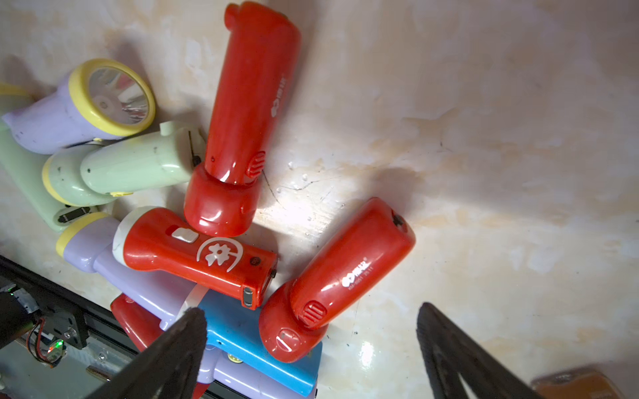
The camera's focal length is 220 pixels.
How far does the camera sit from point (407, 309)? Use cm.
The range from the camera to point (407, 309) is 16.8cm.
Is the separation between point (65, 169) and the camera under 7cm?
No.
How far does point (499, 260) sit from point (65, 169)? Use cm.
Measured point to point, point (65, 169) and point (499, 260) are 30.1cm apart.
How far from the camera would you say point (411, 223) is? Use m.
Point (411, 223) appears at a camera distance of 0.148m.
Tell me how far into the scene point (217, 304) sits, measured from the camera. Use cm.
Looking through the camera, point (217, 304) is about 17.8cm away.
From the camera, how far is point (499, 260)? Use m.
In this image, the depth of point (499, 260) is roughly 0.140m.
